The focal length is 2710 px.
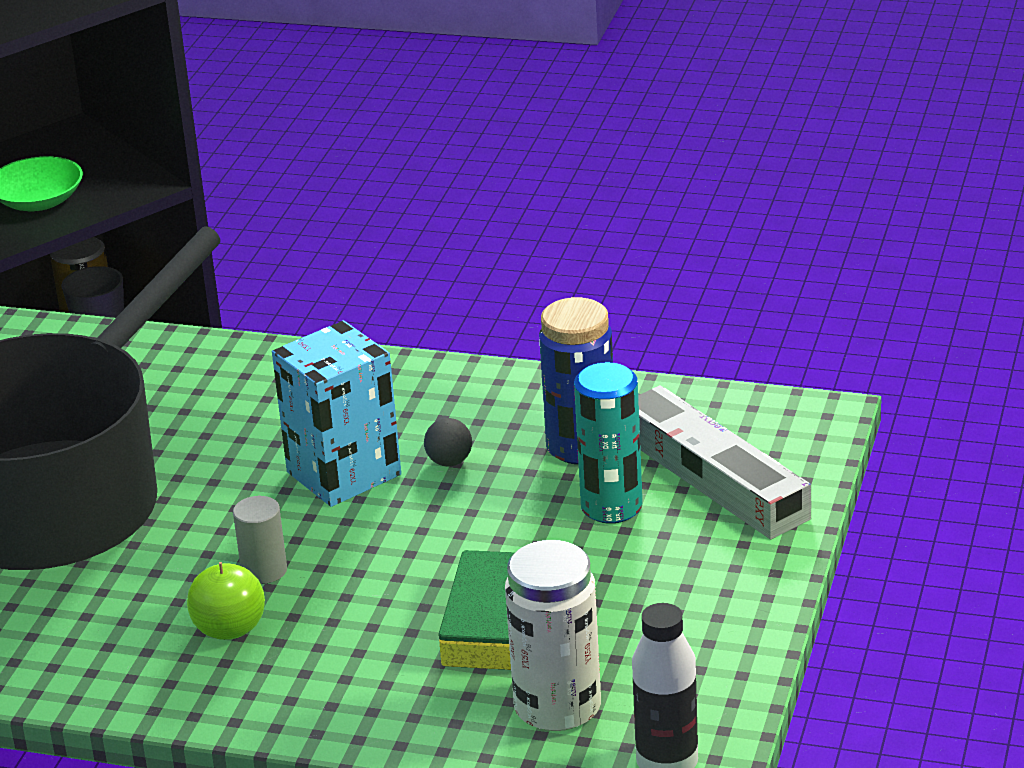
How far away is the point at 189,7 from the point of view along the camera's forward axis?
520.6 centimetres

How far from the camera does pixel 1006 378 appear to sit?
399.1 centimetres

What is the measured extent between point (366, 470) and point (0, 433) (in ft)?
1.129

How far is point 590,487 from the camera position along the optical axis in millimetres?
2295

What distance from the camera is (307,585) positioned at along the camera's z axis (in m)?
2.264

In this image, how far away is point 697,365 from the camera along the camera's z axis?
4070 millimetres

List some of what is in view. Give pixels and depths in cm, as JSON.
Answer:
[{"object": "jar", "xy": [553, 635], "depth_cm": 203.0}]

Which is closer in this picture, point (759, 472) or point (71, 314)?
point (759, 472)

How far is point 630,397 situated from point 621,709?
0.281 meters

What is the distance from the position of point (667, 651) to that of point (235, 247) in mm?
2575

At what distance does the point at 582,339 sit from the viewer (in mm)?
2316

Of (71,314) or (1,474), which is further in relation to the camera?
(71,314)

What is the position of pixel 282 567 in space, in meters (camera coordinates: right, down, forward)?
(-0.192, 0.154, 2.271)

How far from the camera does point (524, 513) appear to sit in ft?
7.652

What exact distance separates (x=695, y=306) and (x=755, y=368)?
203mm

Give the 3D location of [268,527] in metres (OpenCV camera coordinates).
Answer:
(-0.201, 0.119, 2.240)

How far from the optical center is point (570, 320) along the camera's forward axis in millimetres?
2326
